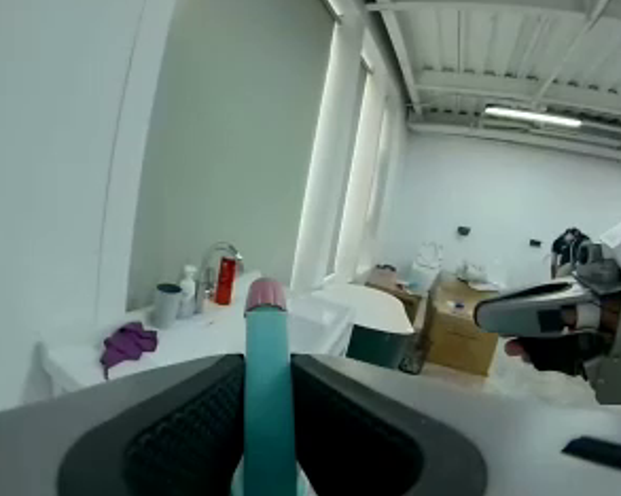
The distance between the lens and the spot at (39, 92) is 44.9 centimeters.
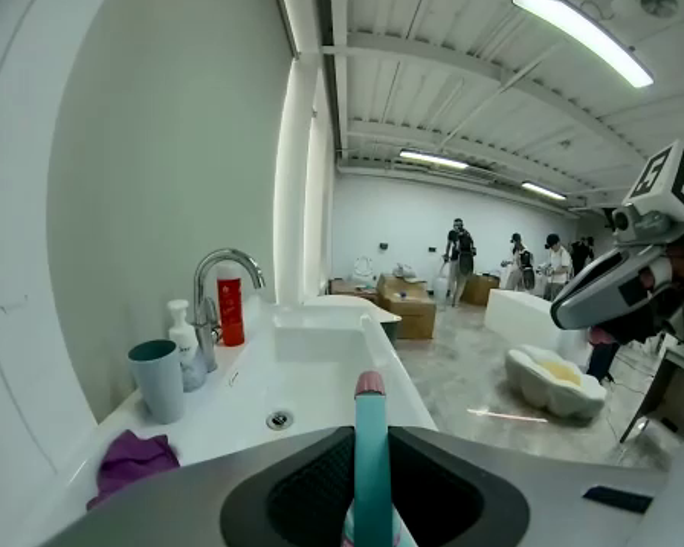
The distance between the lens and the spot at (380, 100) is 270.1 centimeters.
